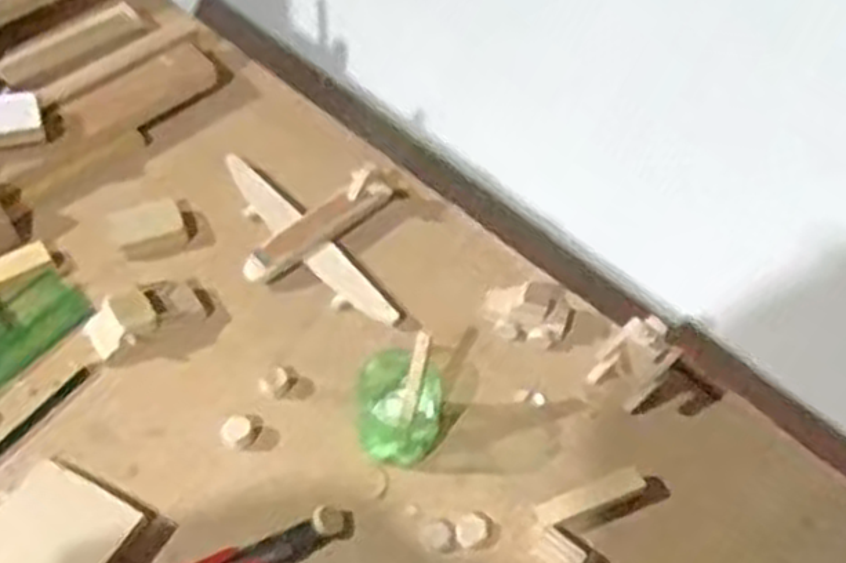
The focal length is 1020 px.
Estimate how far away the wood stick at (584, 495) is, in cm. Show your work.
Opposite edges: (535, 521), (645, 477)
Real span ≈ 8.3 cm
Span in pixels = √((645 − 535)² + (521 − 477)²) = 118 px
Depth = focal length × real span ÷ span in pixels = 1020 × 8.3 ÷ 118 = 71.7 cm
